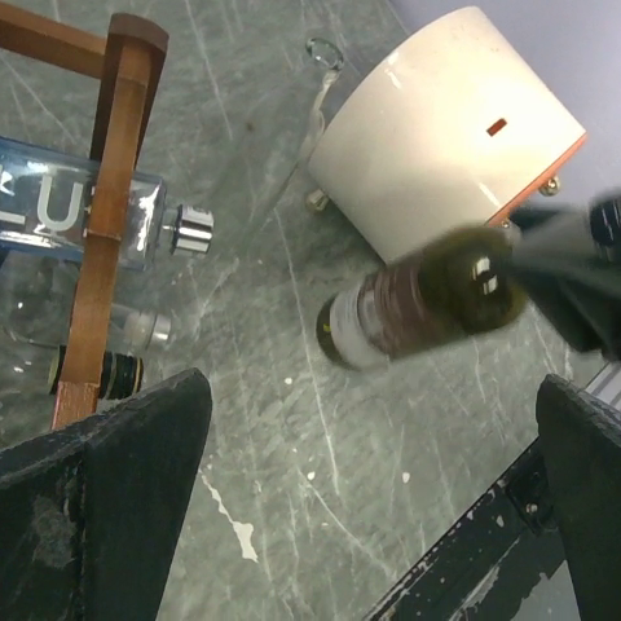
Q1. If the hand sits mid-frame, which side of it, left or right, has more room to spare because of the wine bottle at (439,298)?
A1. left

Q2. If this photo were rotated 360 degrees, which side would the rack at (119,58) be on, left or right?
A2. left

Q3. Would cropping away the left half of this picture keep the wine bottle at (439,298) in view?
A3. yes

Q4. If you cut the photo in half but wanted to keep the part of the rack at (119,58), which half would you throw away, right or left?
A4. right

